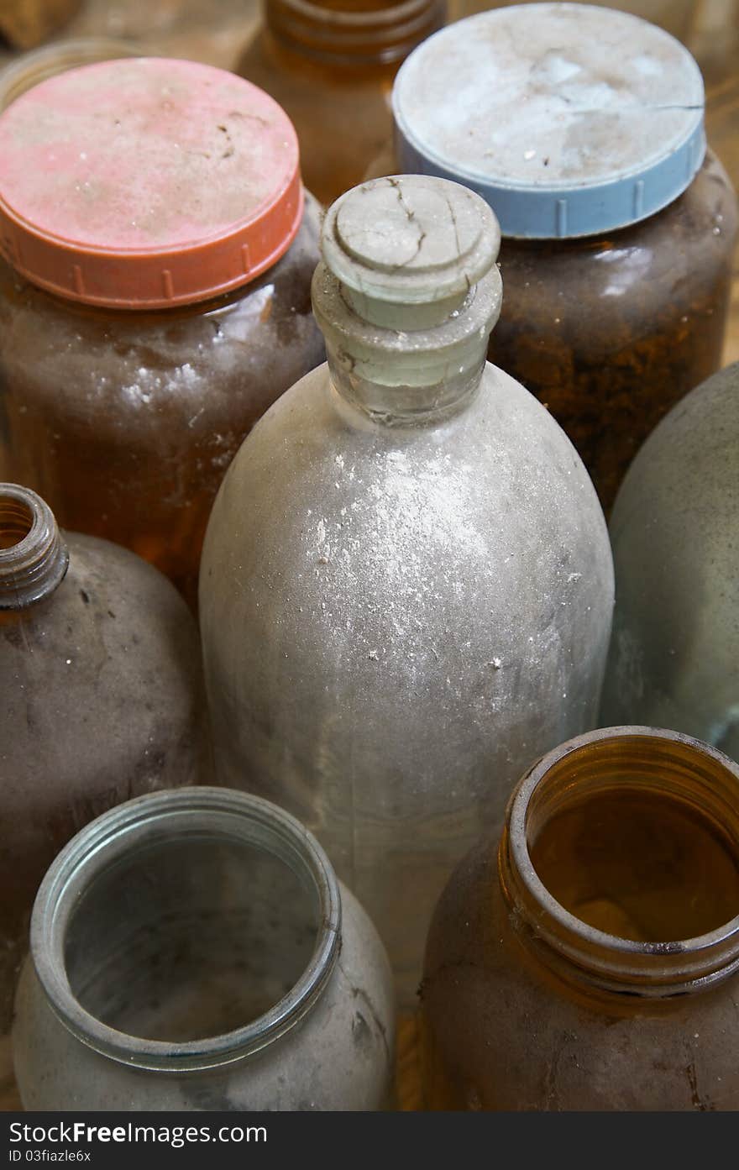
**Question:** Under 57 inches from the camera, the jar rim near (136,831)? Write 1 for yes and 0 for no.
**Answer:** 1

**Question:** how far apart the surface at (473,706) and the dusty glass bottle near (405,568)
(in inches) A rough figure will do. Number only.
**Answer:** 2

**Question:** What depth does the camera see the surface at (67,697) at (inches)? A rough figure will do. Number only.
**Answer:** 25

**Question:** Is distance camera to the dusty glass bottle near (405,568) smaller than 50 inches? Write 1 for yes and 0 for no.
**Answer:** 1

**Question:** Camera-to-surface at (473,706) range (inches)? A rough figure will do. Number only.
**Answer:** 25

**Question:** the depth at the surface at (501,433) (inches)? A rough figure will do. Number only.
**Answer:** 24

